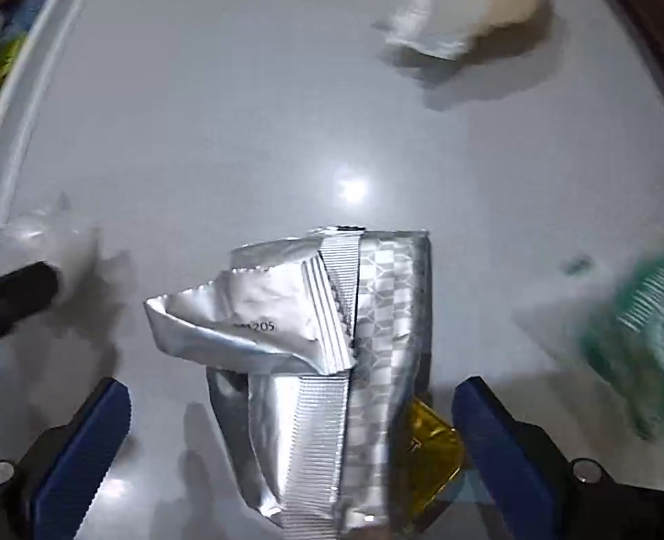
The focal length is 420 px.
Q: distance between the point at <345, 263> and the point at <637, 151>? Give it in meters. 0.129m
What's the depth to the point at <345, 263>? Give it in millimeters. 113mm
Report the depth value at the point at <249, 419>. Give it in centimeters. 10.7cm
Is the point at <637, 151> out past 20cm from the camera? nope
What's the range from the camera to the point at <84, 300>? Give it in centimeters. 16.1cm
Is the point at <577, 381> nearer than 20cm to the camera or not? yep
